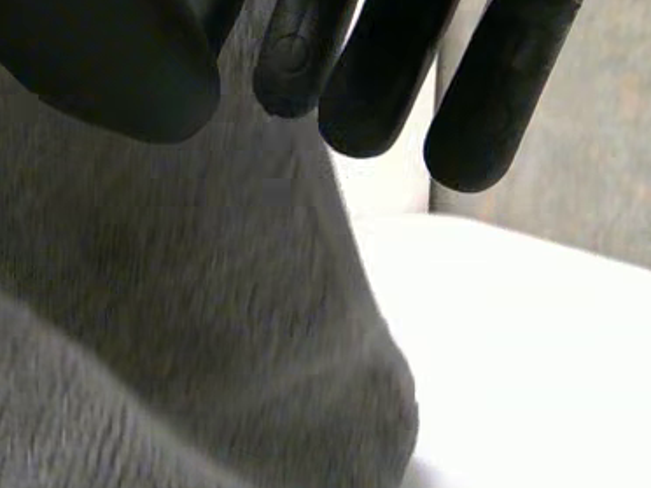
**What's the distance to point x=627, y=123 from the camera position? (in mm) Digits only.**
655

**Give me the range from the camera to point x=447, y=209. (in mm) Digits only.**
865

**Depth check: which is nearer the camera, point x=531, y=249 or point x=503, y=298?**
point x=503, y=298

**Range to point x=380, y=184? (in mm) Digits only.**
829

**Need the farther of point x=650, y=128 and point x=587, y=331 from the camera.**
point x=650, y=128

